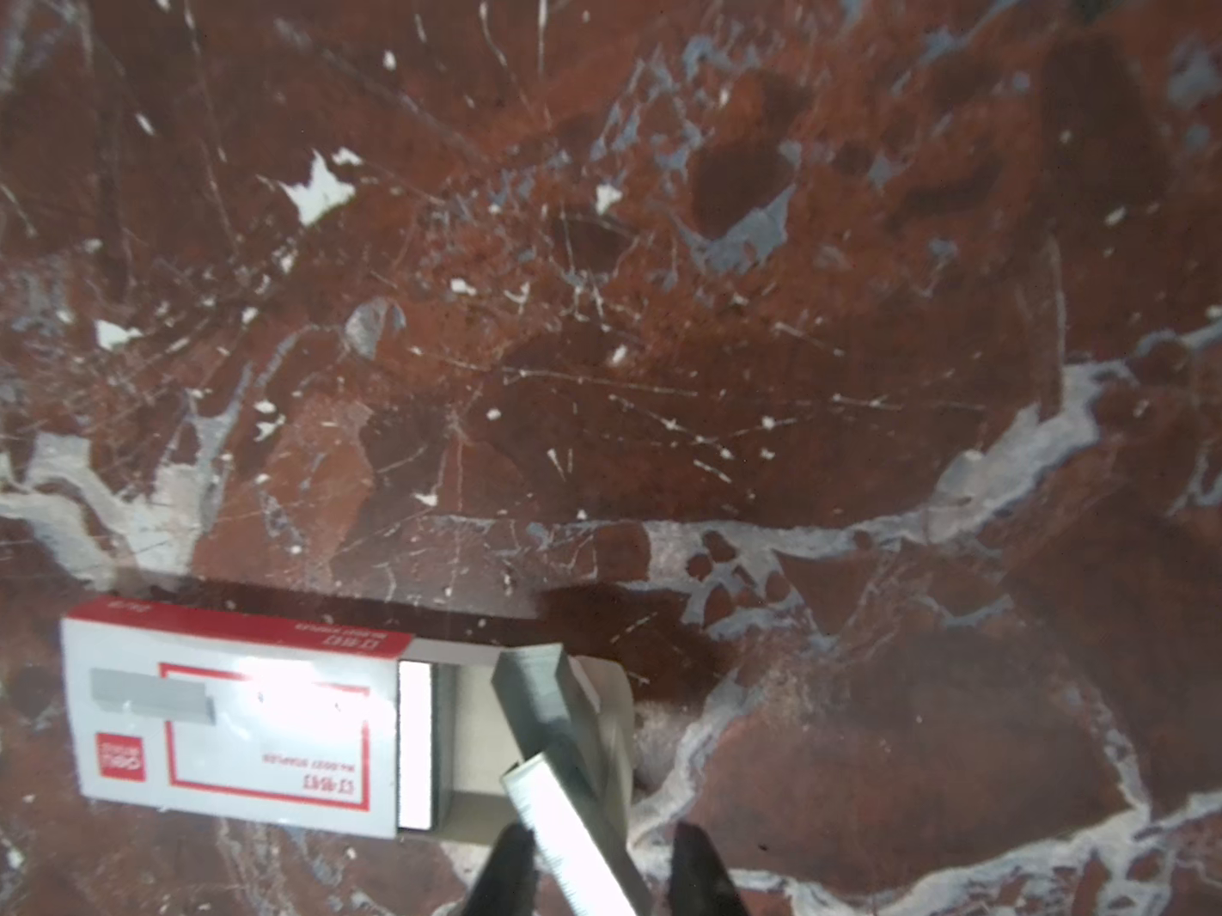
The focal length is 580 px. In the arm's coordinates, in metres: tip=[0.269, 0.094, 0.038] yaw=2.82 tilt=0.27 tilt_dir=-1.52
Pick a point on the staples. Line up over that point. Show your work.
Staples: pixel (577, 857)
Where the gripper would land: (592, 832)
Error right in the image ≈ -0.003 m
Error up in the image ≈ -0.005 m
Image right, in the arm's axes = (cos(yaw), sin(yaw)) = (cos(2.82), sin(2.82)) = (-0.949, 0.316)
Image up, in the arm's axes = (-sin(yaw), cos(yaw)) = (-0.316, -0.949)
Move = error right × image right + error up × image up = -0.003 × (-0.949, 0.316) + (-0.005) × (-0.316, -0.949) = (0.004, 0.004) m
Target = tip + move = (0.269, 0.094) + (0.004, 0.004) = (0.273, 0.098) m
Length of the move = √(0.004² + 0.004²) = 0.006 m
Lined up before moving (within 0.02 m)? 0.006 < 0.02, so yes
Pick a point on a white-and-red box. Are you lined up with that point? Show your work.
White-and-red box: pixel (240, 714)
Where the gripper would land: (592, 832)
Error right in the image ≈ -0.072 m
Error up in the image ≈ 0.009 m
Image right, in the arm's axes = (cos(yaw), sin(yaw)) = (cos(2.82), sin(2.82)) = (-0.949, 0.316)
Image up, in the arm's axes = (-sin(yaw), cos(yaw)) = (-0.316, -0.949)
Move = error right × image right + error up × image up = -0.072 × (-0.949, 0.316) + 0.009 × (-0.316, -0.949) = (0.065, -0.031) m
Target = tip + move = (0.269, 0.094) + (0.065, -0.031) = (0.334, 0.063) m
Length of the move = √(0.065² + (-0.031)²) = 0.072 m
Lined up (within 0.02 m)? 0.072 ≥ 0.02, so no
